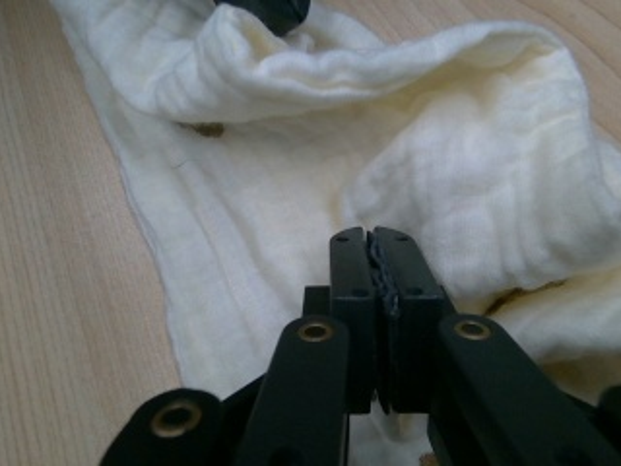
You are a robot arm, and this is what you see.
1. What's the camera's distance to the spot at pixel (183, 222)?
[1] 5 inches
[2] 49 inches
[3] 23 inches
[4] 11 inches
1
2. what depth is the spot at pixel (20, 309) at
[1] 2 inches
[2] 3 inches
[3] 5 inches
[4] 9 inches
3
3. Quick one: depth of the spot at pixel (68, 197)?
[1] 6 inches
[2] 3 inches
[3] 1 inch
1
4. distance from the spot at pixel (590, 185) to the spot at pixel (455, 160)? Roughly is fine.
1 inch
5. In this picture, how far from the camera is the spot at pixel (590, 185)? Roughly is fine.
3 inches
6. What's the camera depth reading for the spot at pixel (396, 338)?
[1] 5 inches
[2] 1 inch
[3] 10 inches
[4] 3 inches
4
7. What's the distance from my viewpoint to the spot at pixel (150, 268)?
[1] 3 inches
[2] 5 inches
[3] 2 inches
2
